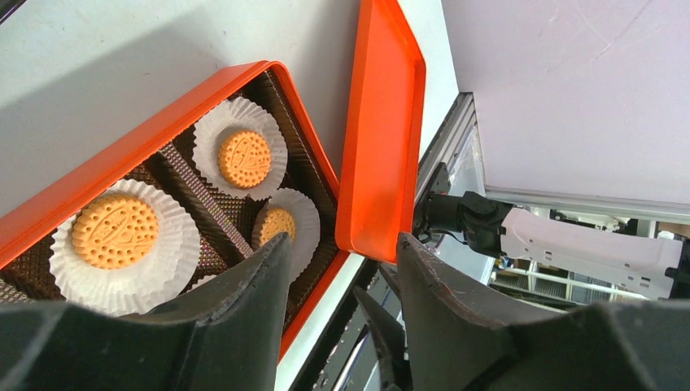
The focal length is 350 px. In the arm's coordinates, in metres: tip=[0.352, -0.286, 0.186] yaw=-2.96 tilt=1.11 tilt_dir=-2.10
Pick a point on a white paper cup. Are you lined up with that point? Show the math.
White paper cup: pixel (245, 122)
Spot straight below the gripper: (169, 205)
Offset right in the picture ≈ 0.070 m
Offset up in the picture ≈ 0.060 m
Picture right, in the arm's axes = (cos(yaw), sin(yaw)) = (cos(-2.96), sin(-2.96)) = (-0.984, -0.181)
Picture up, in the arm's axes = (-sin(yaw), cos(yaw)) = (0.181, -0.984)
Move = offset right · picture right + offset up · picture up = 0.070 · (-0.984, -0.181) + 0.060 · (0.181, -0.984) = (-0.058, -0.072) m
Goal = tip + move = (0.352, -0.286) + (-0.058, -0.072) = (0.294, -0.358) m
Distance to move = √((-0.058)² + (-0.072)²) = 0.092 m
Lined up (within 0.02 m)? 0.092 ≥ 0.02, so no
